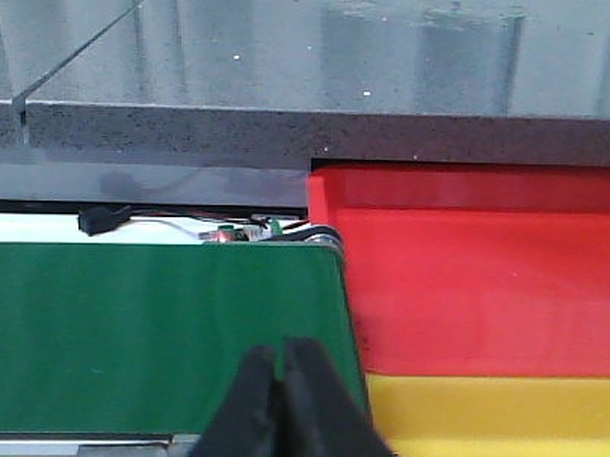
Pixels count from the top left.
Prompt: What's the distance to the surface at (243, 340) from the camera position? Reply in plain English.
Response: Along the camera's viewing axis, the surface at (243, 340) is 33.4 cm out.

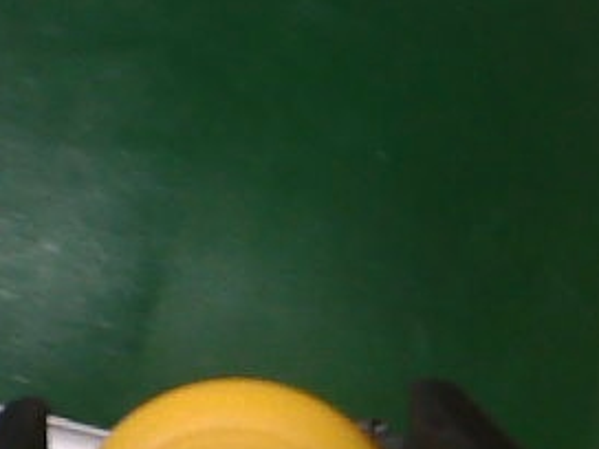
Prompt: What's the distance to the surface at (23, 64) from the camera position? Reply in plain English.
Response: Along the camera's viewing axis, the surface at (23, 64) is 26.0 cm out.

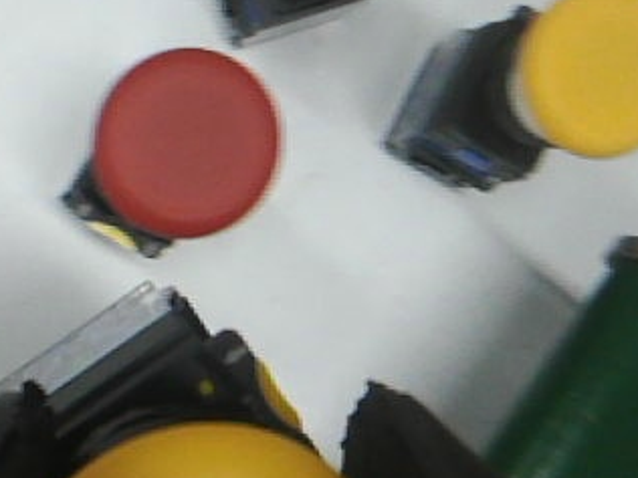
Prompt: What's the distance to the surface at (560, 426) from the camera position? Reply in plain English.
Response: Along the camera's viewing axis, the surface at (560, 426) is 22.5 cm out.

